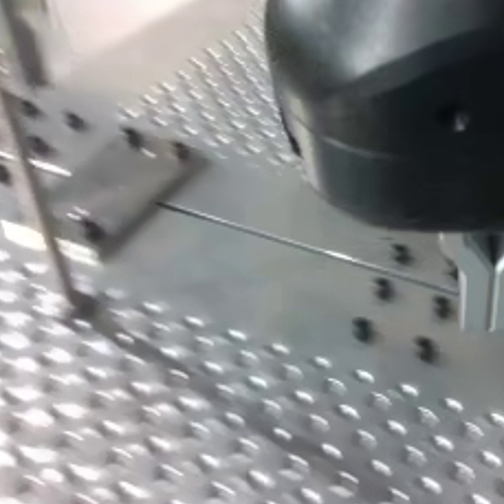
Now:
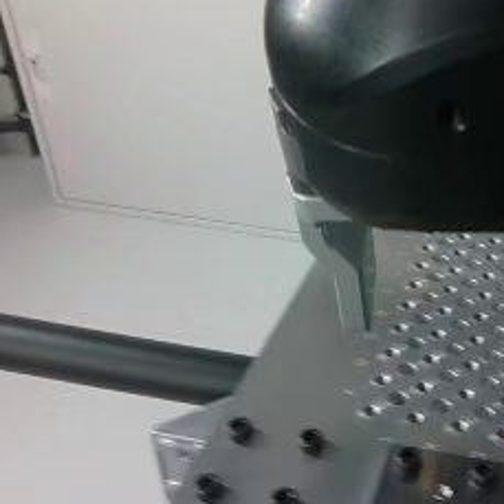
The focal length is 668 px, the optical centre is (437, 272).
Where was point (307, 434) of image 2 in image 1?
[73, 117]
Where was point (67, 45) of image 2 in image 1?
out of view
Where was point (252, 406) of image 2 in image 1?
[45, 100]
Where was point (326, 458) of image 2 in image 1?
[80, 132]
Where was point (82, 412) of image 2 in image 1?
hidden
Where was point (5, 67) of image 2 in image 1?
out of view
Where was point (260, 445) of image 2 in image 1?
[39, 119]
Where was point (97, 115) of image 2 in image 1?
out of view
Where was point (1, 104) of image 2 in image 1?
out of view
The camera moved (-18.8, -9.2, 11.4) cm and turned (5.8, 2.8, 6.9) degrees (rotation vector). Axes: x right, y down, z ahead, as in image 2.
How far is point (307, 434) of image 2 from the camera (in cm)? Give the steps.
Same point in image 1: (73, 117)
Lens distortion: small
Corrected for the turn = (73, 117) rotated by (-5.8, -2.8, -6.9) degrees = (23, 230)
Shift in x = 23 − 307 = -284 px
Pixels from centre = 23 − 437 = -414 px
Depth = (focal length × move right − pixels from centre × move ahead) / shift = (668 × (-18.8) − (-414) × 11.4) / (-284) = (-12558.4 − (-4719.6)) / (-284) = -7838.8 / (-284) = 27.6 cm
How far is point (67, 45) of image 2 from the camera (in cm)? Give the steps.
Same point in image 1: out of view, so can't triangulate
Depth by eye ≈ 145.9 cm
